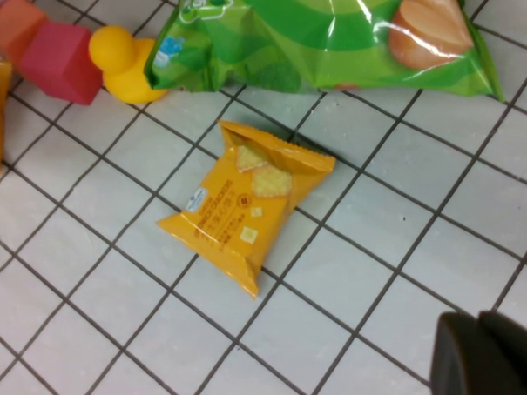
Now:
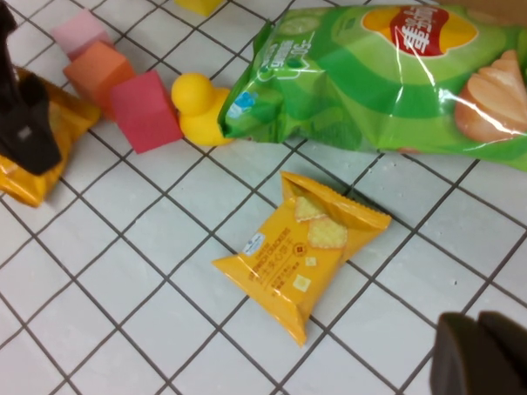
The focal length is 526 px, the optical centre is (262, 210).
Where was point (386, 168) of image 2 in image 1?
[328, 108]
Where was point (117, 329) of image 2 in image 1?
[64, 301]
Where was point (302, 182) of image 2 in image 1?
[242, 130]
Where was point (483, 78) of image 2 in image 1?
[414, 1]
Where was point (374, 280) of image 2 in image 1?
[323, 225]
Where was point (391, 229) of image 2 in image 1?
[337, 171]
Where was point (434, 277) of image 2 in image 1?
[383, 215]
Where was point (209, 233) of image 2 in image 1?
[152, 194]
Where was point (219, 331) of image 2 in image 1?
[170, 293]
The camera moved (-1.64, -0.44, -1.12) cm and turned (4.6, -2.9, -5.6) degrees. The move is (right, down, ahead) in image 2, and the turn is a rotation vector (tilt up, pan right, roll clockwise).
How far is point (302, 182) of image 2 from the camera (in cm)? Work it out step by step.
Same point in image 1: (242, 130)
Lens distortion: small
Without the rotation = (242, 130) rotated by (-4.6, 2.9, 5.6) degrees = (274, 172)
Disparity in x = 274 − 302 = -28 px
Pixels from centre = 274 − 262 = 12 px
Depth = (focal length × move right − pixels from centre × move ahead) / disparity = (526 × (-1.64) − 12 × (-1.12)) / (-28) = (-862.64 − (-13.44)) / (-28) = -849.2 / (-28) = 30.3 cm
